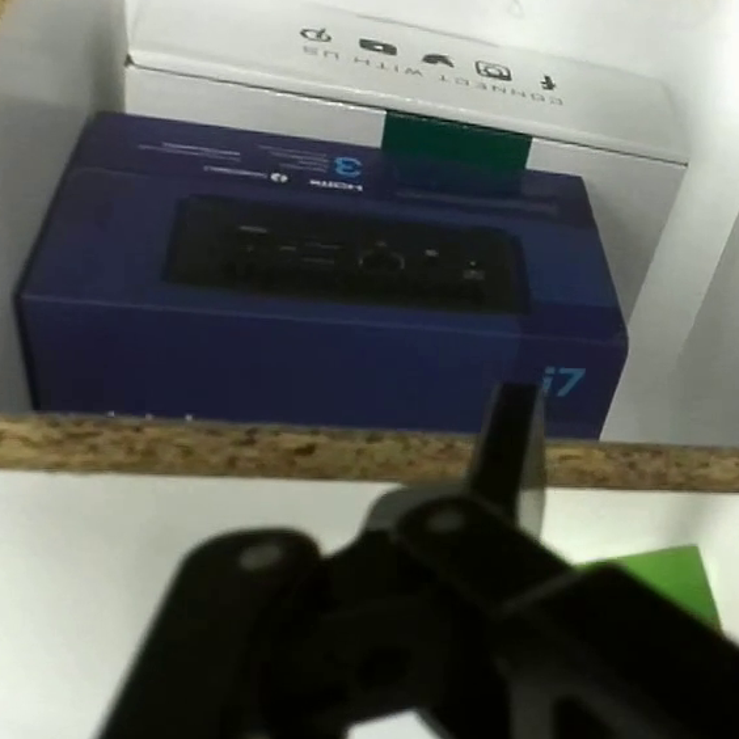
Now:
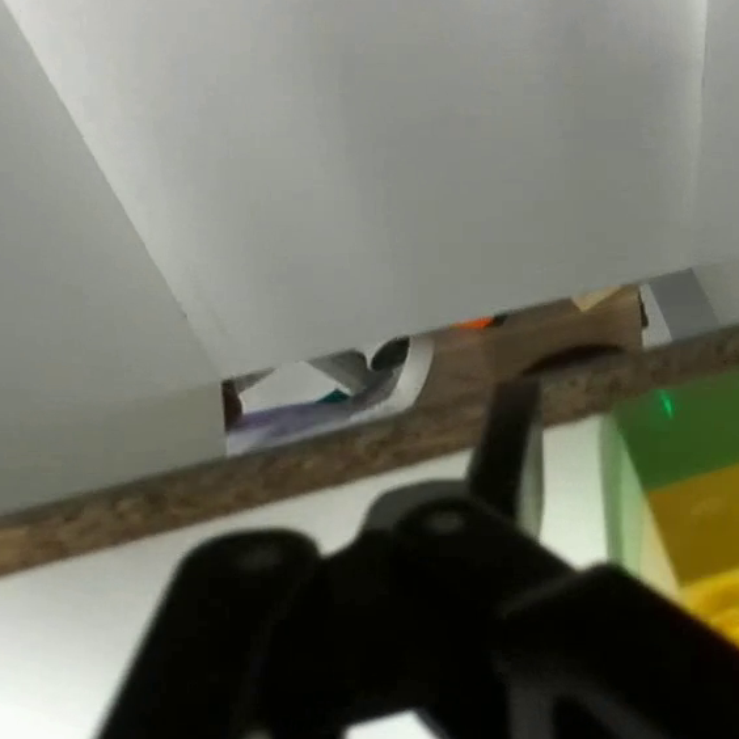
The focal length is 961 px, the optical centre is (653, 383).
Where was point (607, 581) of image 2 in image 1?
on the gripper
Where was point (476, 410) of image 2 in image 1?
moved
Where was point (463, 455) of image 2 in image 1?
moved
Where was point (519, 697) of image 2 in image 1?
on the gripper
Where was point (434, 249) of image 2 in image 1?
out of view
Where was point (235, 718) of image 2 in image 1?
on the gripper
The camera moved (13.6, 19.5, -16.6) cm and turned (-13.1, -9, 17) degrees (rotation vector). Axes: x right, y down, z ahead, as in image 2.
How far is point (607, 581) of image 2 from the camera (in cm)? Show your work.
Match in image 1: it moves with the camera, so can't triangulate
Depth by eye ~ 9.4 cm
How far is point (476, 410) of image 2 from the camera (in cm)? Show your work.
Match in image 1: it moved, so can't triangulate
Depth by eye ~ 17.8 cm
